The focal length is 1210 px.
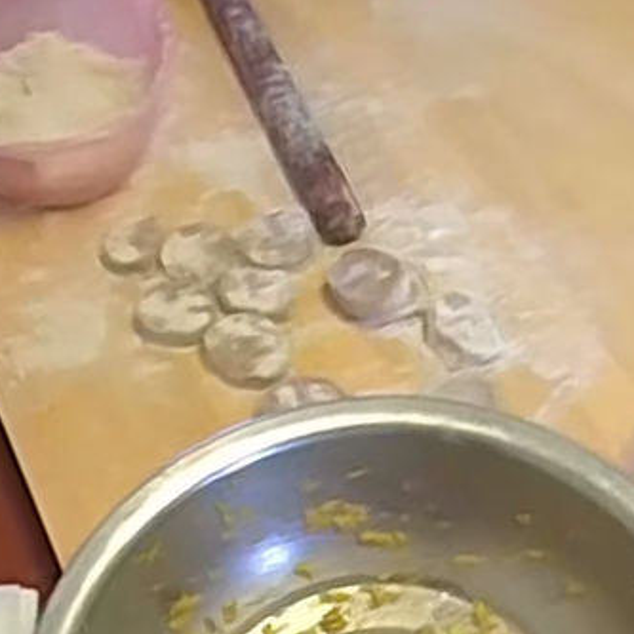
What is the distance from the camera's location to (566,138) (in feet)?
2.577

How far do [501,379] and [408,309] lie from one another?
69 mm

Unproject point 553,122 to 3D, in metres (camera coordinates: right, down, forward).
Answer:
(0.151, -0.123, 0.792)

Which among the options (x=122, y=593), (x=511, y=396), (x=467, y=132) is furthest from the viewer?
(x=467, y=132)

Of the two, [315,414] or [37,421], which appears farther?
[37,421]

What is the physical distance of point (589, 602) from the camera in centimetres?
57.0

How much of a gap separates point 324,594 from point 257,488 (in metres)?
0.073

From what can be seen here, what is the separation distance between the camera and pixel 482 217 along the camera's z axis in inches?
29.26

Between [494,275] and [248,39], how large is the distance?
0.234m

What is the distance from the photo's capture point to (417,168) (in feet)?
2.531

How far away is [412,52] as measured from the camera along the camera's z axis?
2.714 feet

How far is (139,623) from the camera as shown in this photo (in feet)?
1.803

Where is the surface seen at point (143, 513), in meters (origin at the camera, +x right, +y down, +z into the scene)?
(-0.078, 0.088, 0.540)

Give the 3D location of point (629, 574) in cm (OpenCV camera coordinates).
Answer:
(14.3, 11.7, 54.6)

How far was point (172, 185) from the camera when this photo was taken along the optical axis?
0.771 m

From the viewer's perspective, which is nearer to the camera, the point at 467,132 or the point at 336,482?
the point at 336,482

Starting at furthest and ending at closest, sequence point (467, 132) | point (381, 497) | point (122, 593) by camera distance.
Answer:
1. point (467, 132)
2. point (381, 497)
3. point (122, 593)

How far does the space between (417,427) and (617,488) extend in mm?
96

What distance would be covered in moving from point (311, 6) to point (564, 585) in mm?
462

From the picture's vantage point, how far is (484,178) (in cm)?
76.8

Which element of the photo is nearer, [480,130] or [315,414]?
[315,414]

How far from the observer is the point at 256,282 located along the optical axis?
0.708 meters

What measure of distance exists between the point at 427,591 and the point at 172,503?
14.7 centimetres
